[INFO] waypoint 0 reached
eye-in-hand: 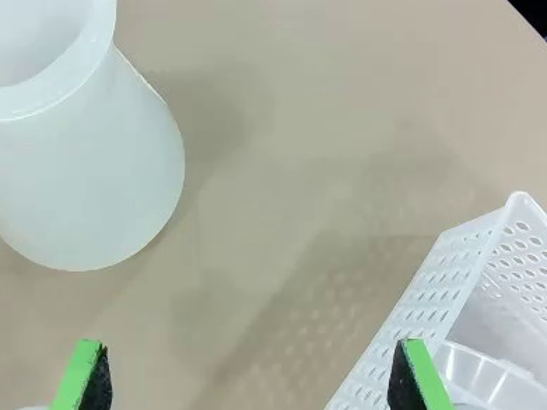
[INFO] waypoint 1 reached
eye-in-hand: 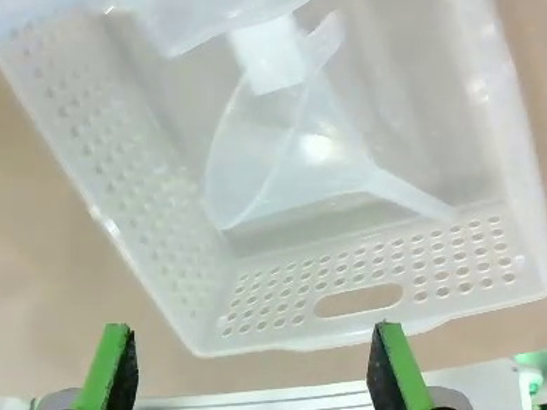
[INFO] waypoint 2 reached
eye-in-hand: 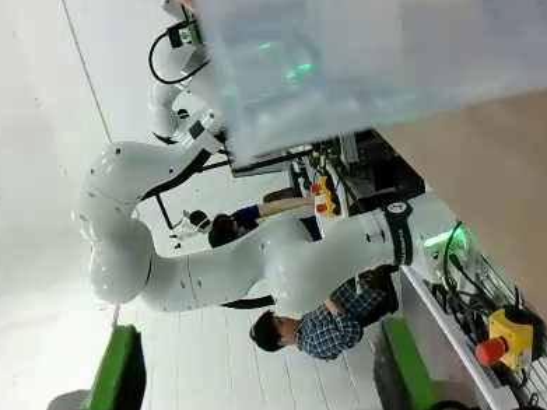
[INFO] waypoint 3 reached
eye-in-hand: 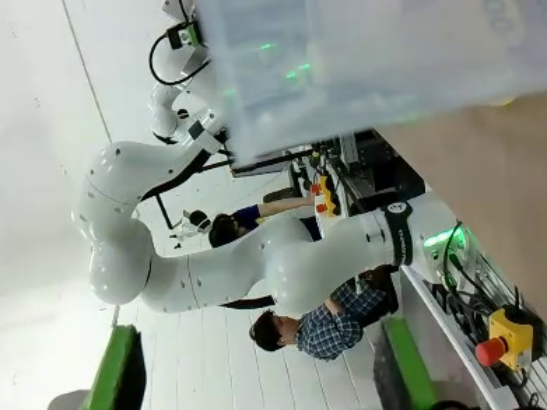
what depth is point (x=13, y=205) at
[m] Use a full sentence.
The depth of point (x=13, y=205) is 4.423 metres.

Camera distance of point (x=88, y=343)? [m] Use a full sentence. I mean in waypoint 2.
The distance between the lens and point (x=88, y=343) is 3.432 metres.

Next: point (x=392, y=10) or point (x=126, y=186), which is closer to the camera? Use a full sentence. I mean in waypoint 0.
The nearer to the camera, of point (x=392, y=10) and point (x=126, y=186), is point (x=126, y=186).

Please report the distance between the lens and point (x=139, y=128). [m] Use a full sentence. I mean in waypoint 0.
From where the picture was taken, point (x=139, y=128) is about 0.177 metres away.

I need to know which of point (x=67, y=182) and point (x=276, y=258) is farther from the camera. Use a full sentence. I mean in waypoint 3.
Depth comparison of point (x=67, y=182) and point (x=276, y=258): the farther is point (x=67, y=182).

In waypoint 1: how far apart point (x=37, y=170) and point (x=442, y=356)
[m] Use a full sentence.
The vector from point (x=37, y=170) to point (x=442, y=356) has a length of 0.338 metres.

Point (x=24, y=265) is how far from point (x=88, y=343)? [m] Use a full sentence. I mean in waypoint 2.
Taking depth into account, point (x=88, y=343) and point (x=24, y=265) are 1.494 metres apart.

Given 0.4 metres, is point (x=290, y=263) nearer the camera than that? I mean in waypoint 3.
no

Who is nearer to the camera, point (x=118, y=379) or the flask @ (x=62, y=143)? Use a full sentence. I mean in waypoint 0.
Weighing point (x=118, y=379) against the flask @ (x=62, y=143) for camera distance, the nearer is the flask @ (x=62, y=143).

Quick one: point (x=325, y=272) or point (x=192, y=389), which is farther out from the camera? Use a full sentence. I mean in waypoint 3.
Comparing how far point (x=192, y=389) and point (x=325, y=272) are from the camera, the farther is point (x=192, y=389).

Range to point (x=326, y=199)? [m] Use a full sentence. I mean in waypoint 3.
The range from the camera to point (x=326, y=199) is 2.160 metres.

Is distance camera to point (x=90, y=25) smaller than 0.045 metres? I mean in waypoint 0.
no

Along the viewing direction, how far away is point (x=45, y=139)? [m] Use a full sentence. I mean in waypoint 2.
Looking through the camera, point (x=45, y=139) is about 4.243 metres away.

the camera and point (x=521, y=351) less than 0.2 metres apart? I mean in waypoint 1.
no

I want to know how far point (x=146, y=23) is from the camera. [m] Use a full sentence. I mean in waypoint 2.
The camera is separated from point (x=146, y=23) by 4.066 metres.

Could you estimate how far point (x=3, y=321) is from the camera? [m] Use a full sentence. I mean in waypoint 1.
The camera is separated from point (x=3, y=321) by 0.471 metres.

